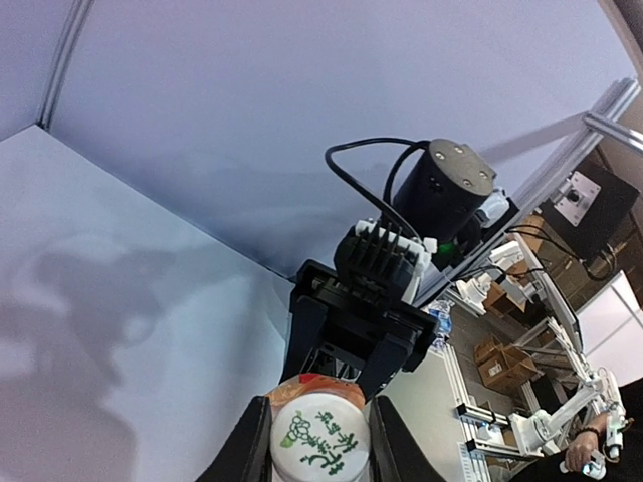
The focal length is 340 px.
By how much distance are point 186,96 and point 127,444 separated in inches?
23.05

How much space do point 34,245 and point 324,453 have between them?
54.3 cm

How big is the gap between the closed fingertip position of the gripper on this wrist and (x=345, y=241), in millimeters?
77

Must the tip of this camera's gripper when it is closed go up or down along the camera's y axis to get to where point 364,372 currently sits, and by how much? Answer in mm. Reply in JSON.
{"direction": "down", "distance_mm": 27}

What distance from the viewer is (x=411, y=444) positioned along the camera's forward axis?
66 millimetres

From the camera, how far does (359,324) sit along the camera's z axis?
0.669 ft

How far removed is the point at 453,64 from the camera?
1.803 ft

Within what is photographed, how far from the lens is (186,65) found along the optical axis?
55.5 cm

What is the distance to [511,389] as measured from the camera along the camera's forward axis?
273.2 cm

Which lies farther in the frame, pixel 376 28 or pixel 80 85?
pixel 80 85

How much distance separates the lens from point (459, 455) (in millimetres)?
645

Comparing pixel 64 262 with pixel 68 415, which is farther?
pixel 64 262

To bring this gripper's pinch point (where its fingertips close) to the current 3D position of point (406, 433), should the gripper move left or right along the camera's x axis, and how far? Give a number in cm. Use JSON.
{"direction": "right", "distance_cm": 2.1}

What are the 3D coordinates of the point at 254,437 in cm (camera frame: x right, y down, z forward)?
(-1.5, 4.8, 7.1)

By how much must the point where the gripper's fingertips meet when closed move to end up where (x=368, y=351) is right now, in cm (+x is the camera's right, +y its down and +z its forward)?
(3.2, 2.5, 12.6)

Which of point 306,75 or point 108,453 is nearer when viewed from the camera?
point 108,453

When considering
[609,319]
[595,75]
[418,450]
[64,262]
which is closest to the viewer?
[418,450]

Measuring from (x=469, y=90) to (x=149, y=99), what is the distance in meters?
0.627

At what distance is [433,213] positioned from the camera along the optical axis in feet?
0.735

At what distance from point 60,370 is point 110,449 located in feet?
0.378

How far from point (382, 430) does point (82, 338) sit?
0.453 metres

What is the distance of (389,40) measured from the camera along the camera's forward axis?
1.748 ft

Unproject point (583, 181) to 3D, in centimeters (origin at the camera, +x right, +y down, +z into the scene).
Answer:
(63.9, -13.1, 65.0)

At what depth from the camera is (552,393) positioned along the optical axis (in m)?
2.424

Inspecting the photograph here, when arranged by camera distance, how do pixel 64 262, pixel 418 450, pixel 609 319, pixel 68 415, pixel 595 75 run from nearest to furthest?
pixel 418 450 < pixel 68 415 < pixel 64 262 < pixel 595 75 < pixel 609 319

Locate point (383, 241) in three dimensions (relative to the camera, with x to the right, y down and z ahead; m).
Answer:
(0.028, 0.003, 0.146)

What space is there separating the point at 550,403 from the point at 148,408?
10.923ft
